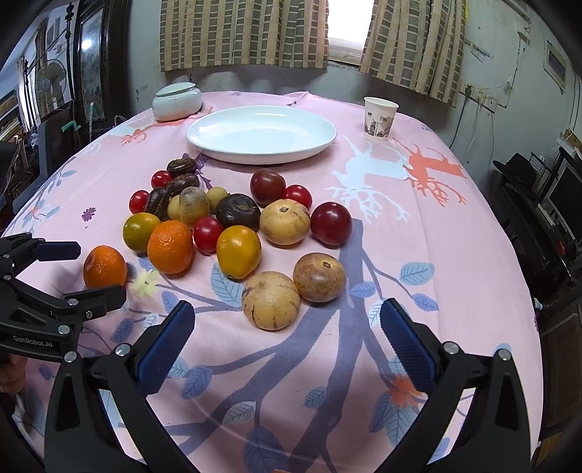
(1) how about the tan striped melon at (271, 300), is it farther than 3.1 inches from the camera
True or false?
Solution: true
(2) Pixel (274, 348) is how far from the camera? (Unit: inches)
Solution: around 5.7 inches
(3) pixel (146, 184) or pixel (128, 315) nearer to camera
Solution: pixel (128, 315)
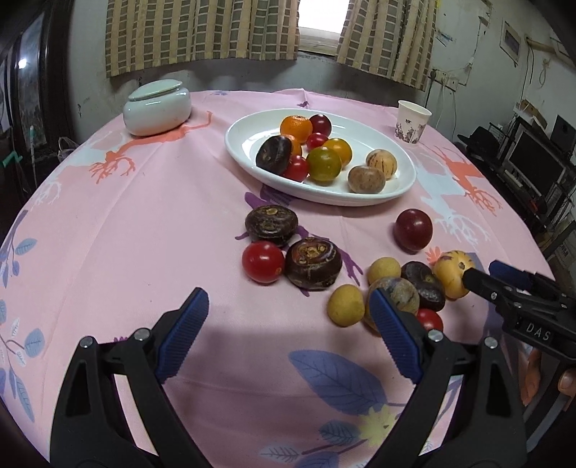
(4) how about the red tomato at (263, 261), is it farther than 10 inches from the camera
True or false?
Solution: false
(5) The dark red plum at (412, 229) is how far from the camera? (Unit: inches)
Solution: around 7.1 inches
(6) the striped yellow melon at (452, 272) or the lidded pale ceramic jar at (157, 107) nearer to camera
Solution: the striped yellow melon
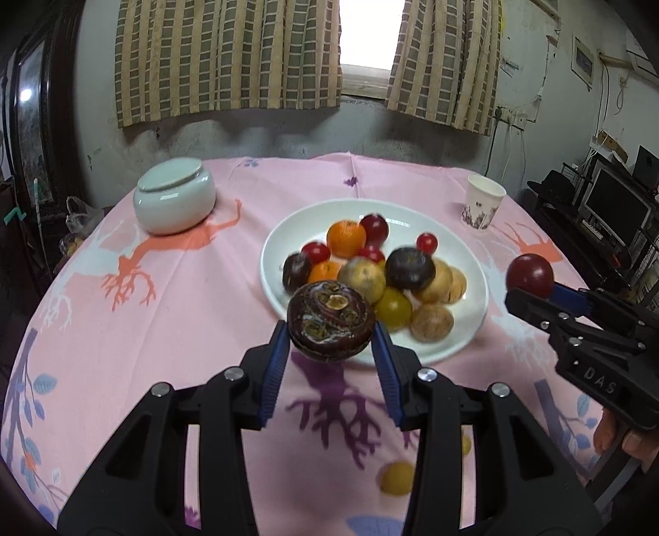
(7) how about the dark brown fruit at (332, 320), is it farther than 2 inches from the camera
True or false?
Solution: true
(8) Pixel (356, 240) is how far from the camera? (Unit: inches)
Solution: around 11.2 inches
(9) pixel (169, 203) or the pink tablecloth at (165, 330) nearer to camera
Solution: the pink tablecloth at (165, 330)
